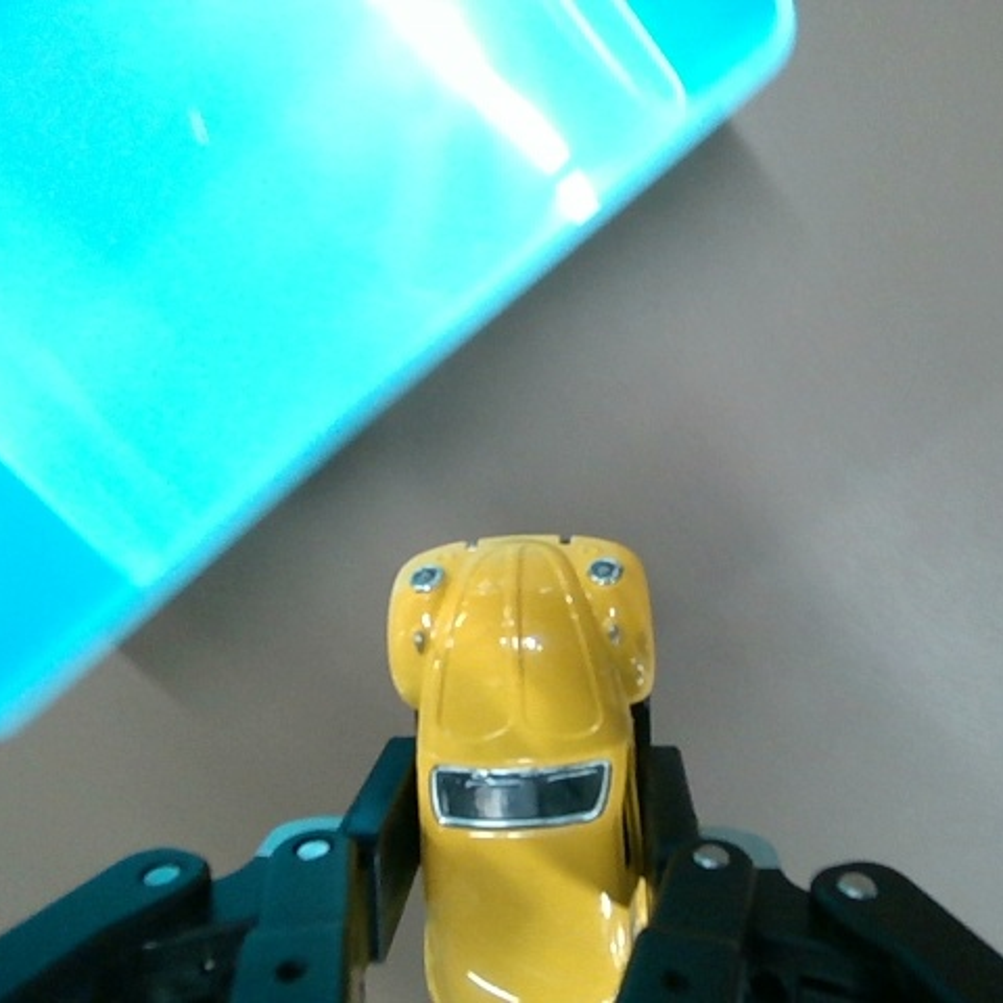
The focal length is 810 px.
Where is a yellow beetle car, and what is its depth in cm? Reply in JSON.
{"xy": [519, 636], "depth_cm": 13.6}
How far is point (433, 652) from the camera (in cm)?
13.9
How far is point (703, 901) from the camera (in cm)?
10.6
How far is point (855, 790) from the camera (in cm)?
37.9
